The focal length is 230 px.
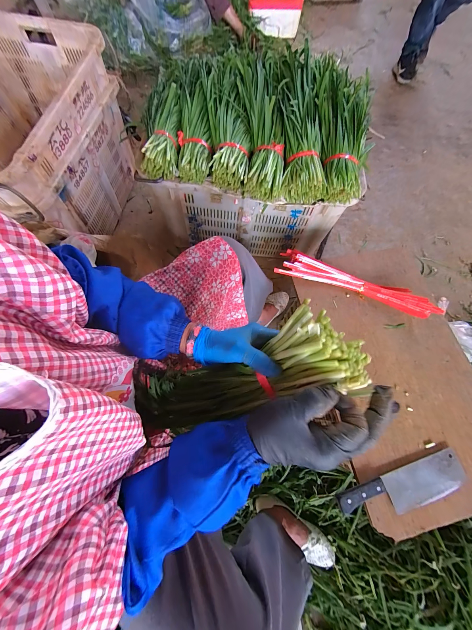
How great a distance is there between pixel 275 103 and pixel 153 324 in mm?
660

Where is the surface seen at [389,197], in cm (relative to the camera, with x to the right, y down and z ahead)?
(76.9, -59.0, 117.1)

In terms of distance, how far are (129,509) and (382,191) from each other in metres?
1.506

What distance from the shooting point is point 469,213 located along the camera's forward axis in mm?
1138

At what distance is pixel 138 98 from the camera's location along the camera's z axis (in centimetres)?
142.1

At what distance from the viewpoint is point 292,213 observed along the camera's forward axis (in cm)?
74.2

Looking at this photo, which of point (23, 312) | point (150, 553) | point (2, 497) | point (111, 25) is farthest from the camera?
point (111, 25)

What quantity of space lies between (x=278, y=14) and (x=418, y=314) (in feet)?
7.408

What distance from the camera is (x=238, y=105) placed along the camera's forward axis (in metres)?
0.624

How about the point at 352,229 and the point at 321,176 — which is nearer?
the point at 321,176

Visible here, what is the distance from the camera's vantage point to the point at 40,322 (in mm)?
213

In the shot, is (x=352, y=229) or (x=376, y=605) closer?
(x=376, y=605)

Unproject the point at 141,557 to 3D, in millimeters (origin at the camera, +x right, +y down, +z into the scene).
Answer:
(-92, 237, 229)

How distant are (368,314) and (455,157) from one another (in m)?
1.363

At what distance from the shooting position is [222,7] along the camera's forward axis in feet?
4.728

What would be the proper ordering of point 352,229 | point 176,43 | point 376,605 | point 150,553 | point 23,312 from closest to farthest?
point 23,312 → point 150,553 → point 376,605 → point 352,229 → point 176,43

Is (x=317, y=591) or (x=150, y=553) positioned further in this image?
(x=317, y=591)

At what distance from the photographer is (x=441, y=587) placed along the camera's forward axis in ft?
1.601

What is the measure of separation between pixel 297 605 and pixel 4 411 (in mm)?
565

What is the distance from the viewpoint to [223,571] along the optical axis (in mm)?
338

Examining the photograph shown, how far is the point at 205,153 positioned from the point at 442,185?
51.52 inches

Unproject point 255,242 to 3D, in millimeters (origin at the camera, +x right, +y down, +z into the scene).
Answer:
(73, -271, 880)

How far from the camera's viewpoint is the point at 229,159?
1.915 ft
